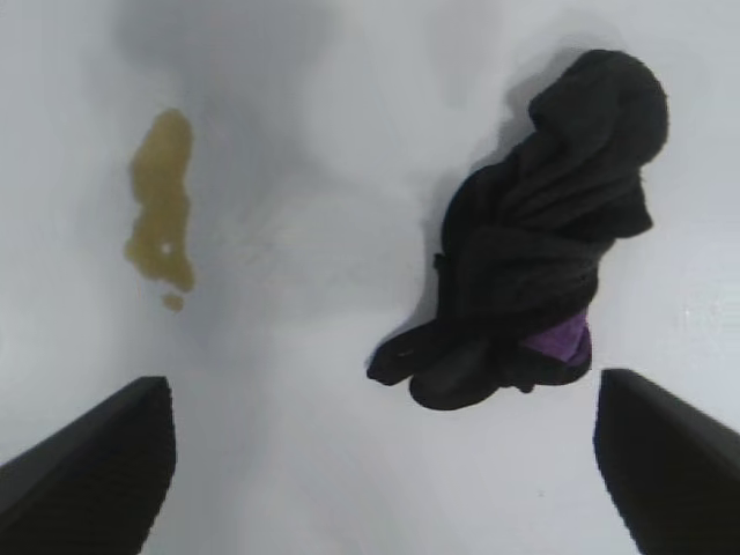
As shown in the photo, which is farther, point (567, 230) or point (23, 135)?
point (23, 135)

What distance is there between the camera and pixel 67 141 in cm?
28.5

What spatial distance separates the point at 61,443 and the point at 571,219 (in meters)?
0.16

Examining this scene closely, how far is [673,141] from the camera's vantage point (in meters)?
0.22

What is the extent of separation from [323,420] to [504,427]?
79 mm

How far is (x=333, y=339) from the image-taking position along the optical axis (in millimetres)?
261

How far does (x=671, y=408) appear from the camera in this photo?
0.322 feet

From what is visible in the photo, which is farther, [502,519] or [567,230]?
[502,519]

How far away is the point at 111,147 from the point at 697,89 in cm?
24.9

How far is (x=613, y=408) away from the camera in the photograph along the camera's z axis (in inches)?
4.41

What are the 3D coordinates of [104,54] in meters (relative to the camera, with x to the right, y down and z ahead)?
(-0.125, -0.097, 0.277)

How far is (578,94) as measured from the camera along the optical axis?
19.9 centimetres

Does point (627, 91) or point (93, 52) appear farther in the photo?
point (93, 52)

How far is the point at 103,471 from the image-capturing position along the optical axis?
0.10 meters

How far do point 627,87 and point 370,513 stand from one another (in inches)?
7.85

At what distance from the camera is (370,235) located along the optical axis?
253 mm

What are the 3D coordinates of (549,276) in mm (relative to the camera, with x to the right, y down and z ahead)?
(60, 4, 202)

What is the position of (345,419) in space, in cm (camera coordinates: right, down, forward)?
(-1.3, 6.8, 26.2)

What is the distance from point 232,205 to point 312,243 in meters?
0.04

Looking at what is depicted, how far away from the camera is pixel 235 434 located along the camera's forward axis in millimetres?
275

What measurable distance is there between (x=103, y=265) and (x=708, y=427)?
0.27m
